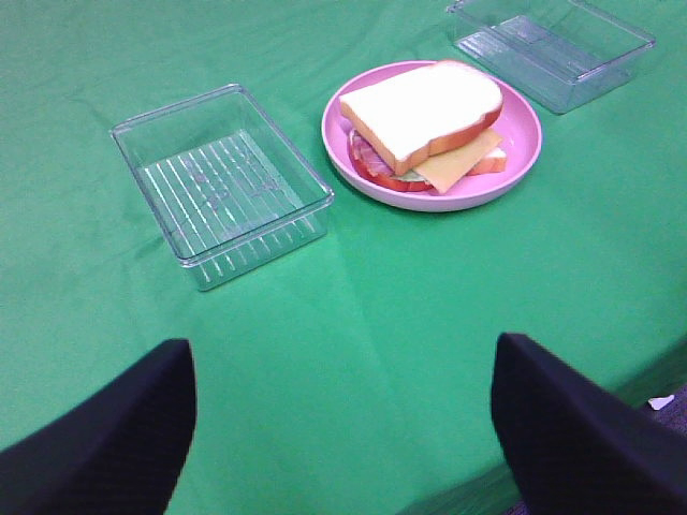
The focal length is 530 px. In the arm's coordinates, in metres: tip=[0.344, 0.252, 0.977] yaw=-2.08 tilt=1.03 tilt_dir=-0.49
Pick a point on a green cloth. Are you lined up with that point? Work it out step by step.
Green cloth: pixel (345, 356)
Where the gripper would land if it went straight down: below the picture
Offset right in the picture ≈ 0.003 m
Offset up in the picture ≈ 0.122 m
Picture right, in the arm's axes = (cos(yaw), sin(yaw)) = (cos(-2.08), sin(-2.08)) = (-0.487, -0.873)
Picture up, in the arm's axes = (-sin(yaw), cos(yaw)) = (0.873, -0.487)
Move = offset right × picture right + offset up × picture up = 0.003 × (-0.487, -0.873) + 0.122 × (0.873, -0.487) = (0.105, -0.062) m
New position = tip + move = (0.344, 0.252) + (0.105, -0.062) = (0.449, 0.190) m
Distance to move = √(0.105² + (-0.062)²) = 0.122 m
Lined up (within 0.02 m)? 0.122 ≥ 0.02, so no
